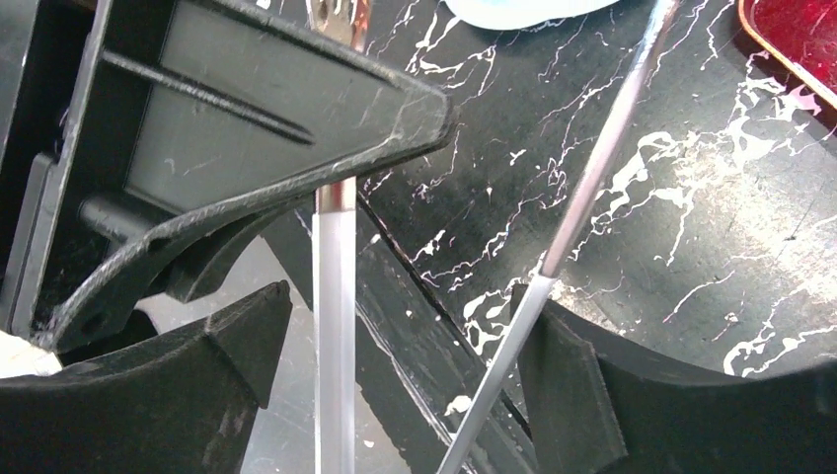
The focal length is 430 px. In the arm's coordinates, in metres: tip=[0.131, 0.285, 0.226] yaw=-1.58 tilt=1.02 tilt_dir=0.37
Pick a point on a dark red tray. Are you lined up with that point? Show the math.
Dark red tray: at (792, 25)
Where the gripper would land if lowered vertically: (396, 291)
Error right in the image ≈ 0.151 m
Error up in the image ≈ 0.149 m
Image right, in the arm's axes = (cos(yaw), sin(yaw)) = (cos(-1.58), sin(-1.58)) = (-0.009, -1.000)
Image up, in the arm's axes = (-sin(yaw), cos(yaw)) = (1.000, -0.009)
Move = error right × image right + error up × image up = 0.151 × (-0.009, -1.000) + 0.149 × (1.000, -0.009) = (0.148, -0.152) m
Goal = tip + move = (0.131, 0.285) + (0.148, -0.152) = (0.279, 0.133) m
Length of the move = √(0.148² + (-0.152)²) = 0.212 m
Lined up (within 0.02 m)? 0.212 ≥ 0.02, so no
